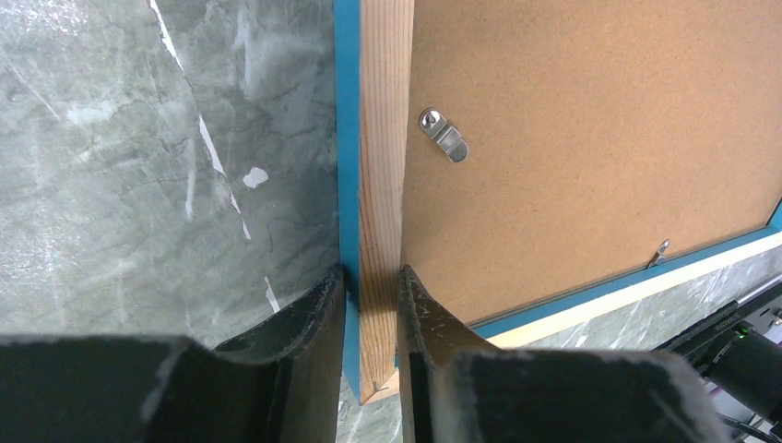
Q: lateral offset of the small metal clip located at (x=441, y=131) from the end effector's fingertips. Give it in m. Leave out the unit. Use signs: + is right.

0.023

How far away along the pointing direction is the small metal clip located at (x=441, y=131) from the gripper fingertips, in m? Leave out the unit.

0.026

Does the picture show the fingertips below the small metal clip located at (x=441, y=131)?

yes

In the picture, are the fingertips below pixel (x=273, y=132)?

yes

